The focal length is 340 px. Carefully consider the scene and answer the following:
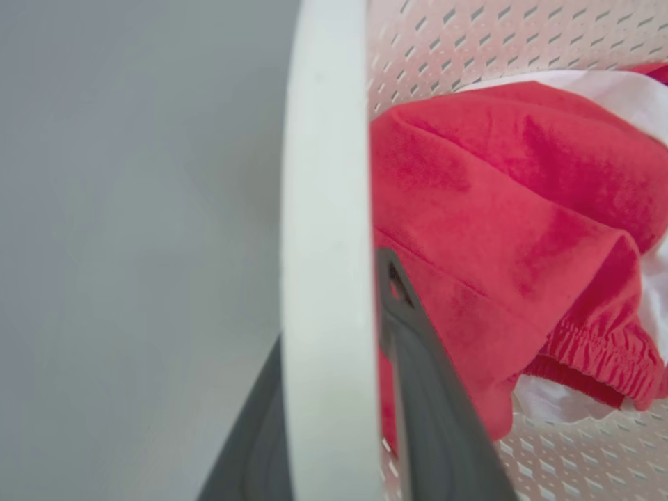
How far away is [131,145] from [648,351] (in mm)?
273

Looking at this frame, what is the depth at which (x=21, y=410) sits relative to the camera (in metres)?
0.20

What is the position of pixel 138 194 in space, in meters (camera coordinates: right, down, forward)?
(-0.114, -0.033, 0.201)

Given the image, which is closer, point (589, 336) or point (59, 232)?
point (589, 336)

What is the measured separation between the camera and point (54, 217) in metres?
0.20

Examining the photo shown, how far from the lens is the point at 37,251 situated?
19.5cm

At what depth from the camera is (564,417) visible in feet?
0.54

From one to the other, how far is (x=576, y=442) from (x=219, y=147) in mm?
246

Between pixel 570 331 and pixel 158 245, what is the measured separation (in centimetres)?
21.0

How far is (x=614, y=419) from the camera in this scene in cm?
16.5

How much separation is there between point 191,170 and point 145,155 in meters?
0.03

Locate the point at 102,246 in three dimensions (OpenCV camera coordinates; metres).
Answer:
(-0.134, -0.002, 0.199)

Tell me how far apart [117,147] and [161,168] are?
2.7cm

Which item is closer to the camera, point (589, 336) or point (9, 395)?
point (589, 336)

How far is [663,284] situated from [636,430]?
7.6 centimetres

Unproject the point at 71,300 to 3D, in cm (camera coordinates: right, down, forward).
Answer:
(-15.1, 2.9, 19.8)

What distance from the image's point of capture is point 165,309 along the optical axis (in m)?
0.20

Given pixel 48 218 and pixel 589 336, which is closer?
pixel 589 336

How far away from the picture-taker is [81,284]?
0.651ft

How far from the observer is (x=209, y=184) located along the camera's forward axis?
203mm

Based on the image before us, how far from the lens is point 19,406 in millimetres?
197
